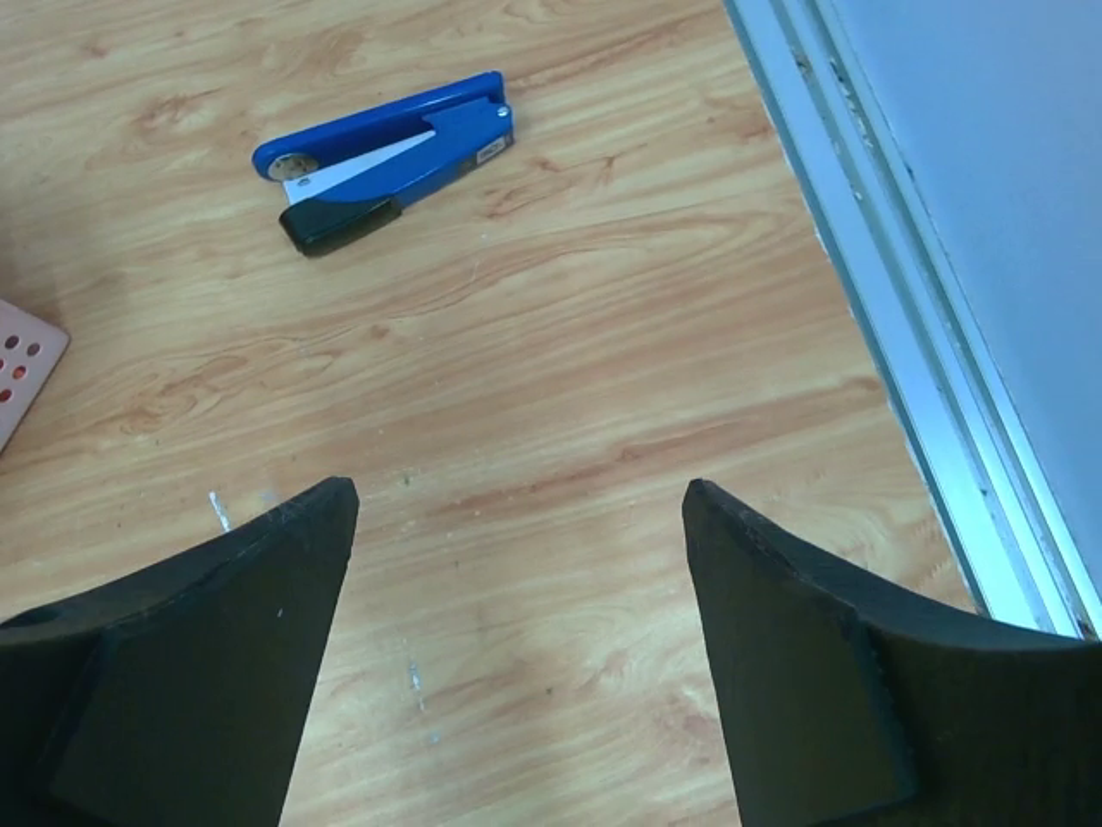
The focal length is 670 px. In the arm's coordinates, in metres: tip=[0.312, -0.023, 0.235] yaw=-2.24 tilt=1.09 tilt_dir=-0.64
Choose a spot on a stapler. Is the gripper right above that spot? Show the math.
Stapler: at (353, 171)
Spot straight below the gripper: (554, 534)
Gap right in the image ≈ -0.116 m
Gap up in the image ≈ 0.204 m
Image right, in the arm's axes = (cos(yaw), sin(yaw)) = (cos(-2.24), sin(-2.24)) = (-0.620, -0.784)
Image up, in the arm's axes = (-sin(yaw), cos(yaw)) = (0.784, -0.620)
Move = gap right × image right + gap up × image up = -0.116 × (-0.620, -0.784) + 0.204 × (0.784, -0.620) = (0.232, -0.036) m
New position = tip + move = (0.312, -0.023) + (0.232, -0.036) = (0.544, -0.059) m
Distance to move = √(0.232² + (-0.036)²) = 0.235 m
Lined up (within 0.02 m)? 0.235 ≥ 0.02, so no
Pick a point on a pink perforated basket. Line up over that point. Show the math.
Pink perforated basket: at (31, 345)
Spot straight below the gripper: (554, 534)
Gap right in the image ≈ -0.294 m
Gap up in the image ≈ 0.102 m
Image right, in the arm's axes = (cos(yaw), sin(yaw)) = (cos(-2.24), sin(-2.24)) = (-0.620, -0.784)
Image up, in the arm's axes = (-sin(yaw), cos(yaw)) = (0.784, -0.620)
Move = gap right × image right + gap up × image up = -0.294 × (-0.620, -0.784) + 0.102 × (0.784, -0.620) = (0.262, 0.167) m
New position = tip + move = (0.312, -0.023) + (0.262, 0.167) = (0.574, 0.144) m
Distance to move = √(0.262² + 0.167²) = 0.311 m
Lined up already (within 0.02 m)? 0.311 ≥ 0.02, so no
